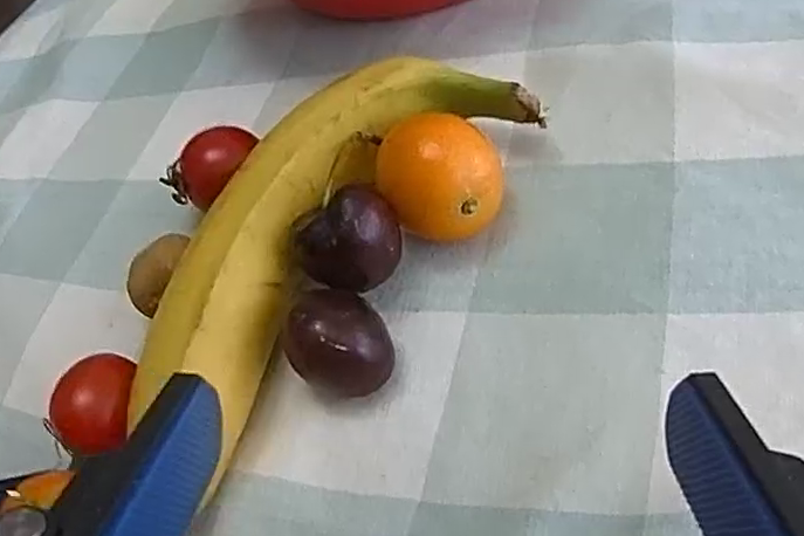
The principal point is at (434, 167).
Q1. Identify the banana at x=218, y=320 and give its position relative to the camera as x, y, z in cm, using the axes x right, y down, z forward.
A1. -5.6, 3.2, 17.6

